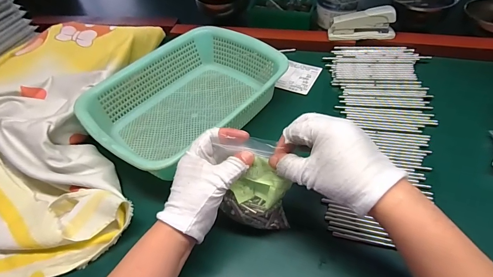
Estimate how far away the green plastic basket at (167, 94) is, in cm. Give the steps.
Endpoints: (107, 150), (257, 39)
True size ~ 31.2 cm
Apparent size = sqrt((257 - 107)**2 + (150 - 39)**2) = 187 px
Focal length ~ 300 px
Depth = focal length * true size / apparent size = 300 * 31.2 / 187 = 50.1 cm
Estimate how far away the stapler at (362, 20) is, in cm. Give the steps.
Endpoints: (331, 22), (396, 20)
True size ~ 12.9 cm
Apparent size = sqrt((396 - 331)**2 + (22 - 20)**2) = 65 px
Depth = focal length * true size / apparent size = 300 * 12.9 / 65 = 59.5 cm
